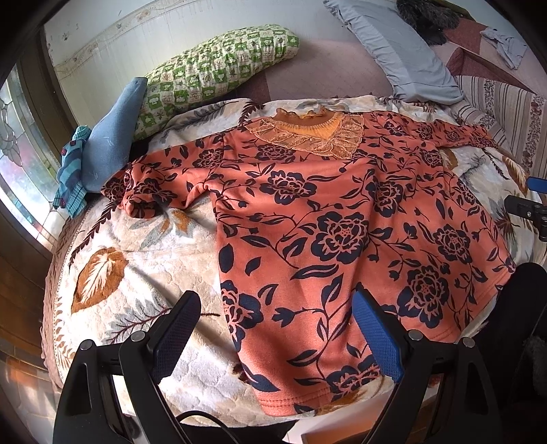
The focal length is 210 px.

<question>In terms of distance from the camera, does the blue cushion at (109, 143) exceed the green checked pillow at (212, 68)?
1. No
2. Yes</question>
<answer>1</answer>
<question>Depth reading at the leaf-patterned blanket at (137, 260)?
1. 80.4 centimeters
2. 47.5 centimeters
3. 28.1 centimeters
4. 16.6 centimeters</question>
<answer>3</answer>
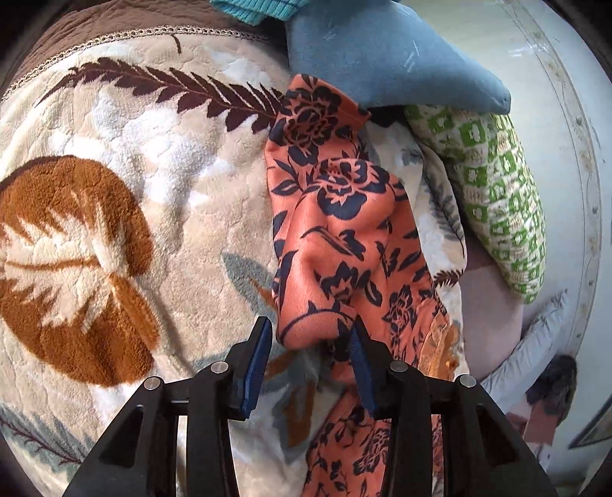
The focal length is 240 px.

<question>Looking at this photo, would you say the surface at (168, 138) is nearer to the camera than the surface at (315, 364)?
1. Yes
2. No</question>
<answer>1</answer>
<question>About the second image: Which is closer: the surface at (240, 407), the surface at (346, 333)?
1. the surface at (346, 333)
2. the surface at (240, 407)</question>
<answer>2</answer>
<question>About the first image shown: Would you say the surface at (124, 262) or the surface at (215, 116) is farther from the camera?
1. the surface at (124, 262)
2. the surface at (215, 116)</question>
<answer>2</answer>
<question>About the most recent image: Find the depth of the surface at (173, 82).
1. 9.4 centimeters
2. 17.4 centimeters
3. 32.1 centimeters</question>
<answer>1</answer>
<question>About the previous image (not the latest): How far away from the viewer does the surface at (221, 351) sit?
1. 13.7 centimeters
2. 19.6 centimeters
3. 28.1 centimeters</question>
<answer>2</answer>
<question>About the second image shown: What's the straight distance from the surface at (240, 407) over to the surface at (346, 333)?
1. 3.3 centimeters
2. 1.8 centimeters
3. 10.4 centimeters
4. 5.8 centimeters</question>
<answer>4</answer>
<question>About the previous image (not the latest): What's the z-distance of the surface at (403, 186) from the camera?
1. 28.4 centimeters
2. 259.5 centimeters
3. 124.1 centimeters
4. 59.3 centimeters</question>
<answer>1</answer>
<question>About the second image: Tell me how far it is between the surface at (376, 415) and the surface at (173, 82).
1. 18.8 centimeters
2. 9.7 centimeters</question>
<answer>1</answer>
